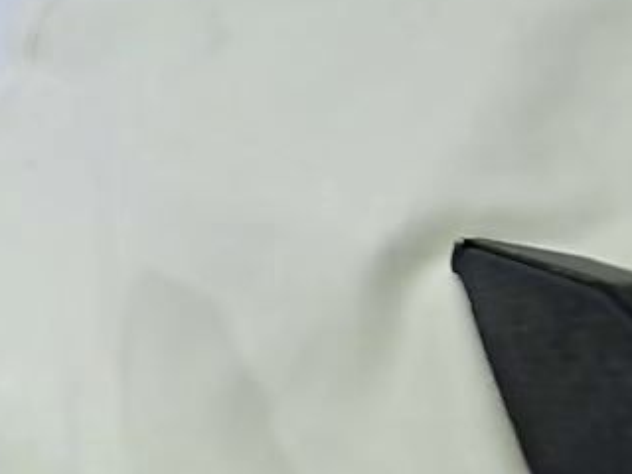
(1) Tell me the distance from the camera to the spot at column 569, row 392. Use centimetres.
Solution: 7.8
(2) What distance separates the spot at column 253, row 28 from the camera? Use centimetres.
Solution: 17.3
(3) For this image, determine the depth of the spot at column 376, row 453. Use centimetres.
Solution: 10.3
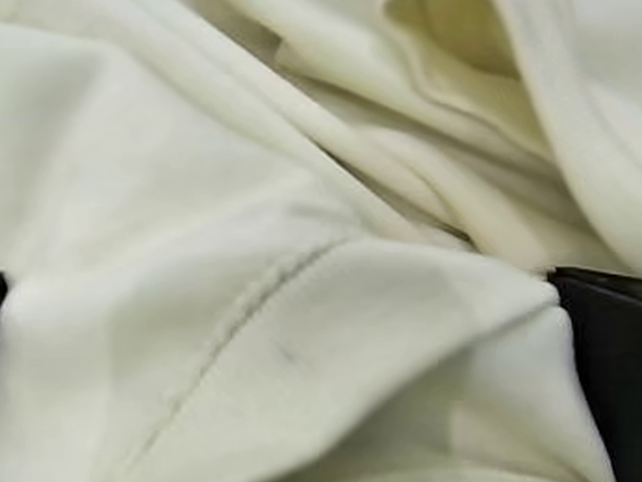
(4) Tell me the distance from the camera to the spot at column 266, row 106. Use centimetres.
Solution: 10.3
(5) What distance separates the spot at column 603, row 479 from the camera? Use centimetres.
Solution: 7.4
(6) For this image, determine the depth of the spot at column 130, row 30. Use centimetres.
Solution: 11.0
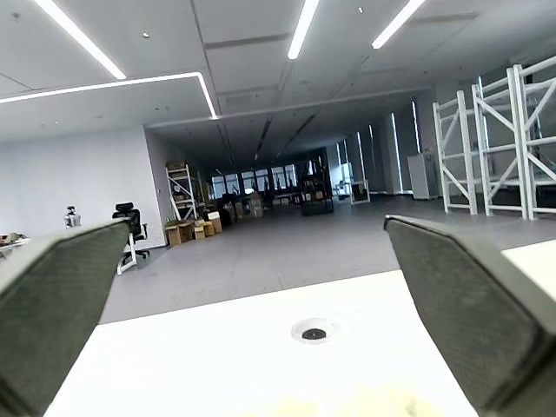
(7) Tell me the distance from the camera to the spot at column 208, row 339. Use centimetres.
Solution: 38.7
(8) What distance separates the spot at column 461, row 368 from the camera? Use centimetres.
Solution: 6.5
(9) For this image, determine the depth of the spot at column 530, row 371. Use centimetres.
Solution: 4.6
